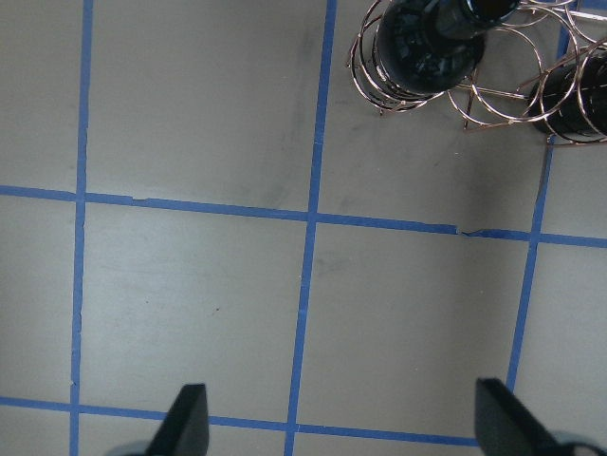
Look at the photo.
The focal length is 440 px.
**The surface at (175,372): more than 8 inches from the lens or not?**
Yes

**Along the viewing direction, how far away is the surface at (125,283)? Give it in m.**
0.473 metres.

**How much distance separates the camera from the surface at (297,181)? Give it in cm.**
45.8 centimetres or so.

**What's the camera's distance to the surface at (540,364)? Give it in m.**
It's about 0.484 metres away.

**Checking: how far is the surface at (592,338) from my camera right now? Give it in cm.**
48.0 centimetres, roughly.

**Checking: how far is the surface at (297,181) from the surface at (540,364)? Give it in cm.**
My estimate is 33.5 centimetres.

